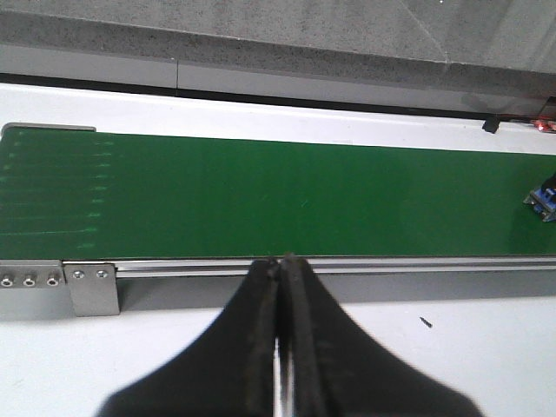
Q: Next, the distance between point (x=449, y=95) and point (x=504, y=116). Give it in centimetres. Leave out the unit.
A: 12.2
Q: Which object, point (x=108, y=66) or point (x=523, y=142), has more distance to the camera?
A: point (x=523, y=142)
Q: Pick the farther one: point (x=355, y=227) or point (x=400, y=76).
A: point (x=400, y=76)
Q: Please tell me the depth of point (x=449, y=95) as seen from the camera. Give it in centimetres. Leave out the unit.
A: 66.1
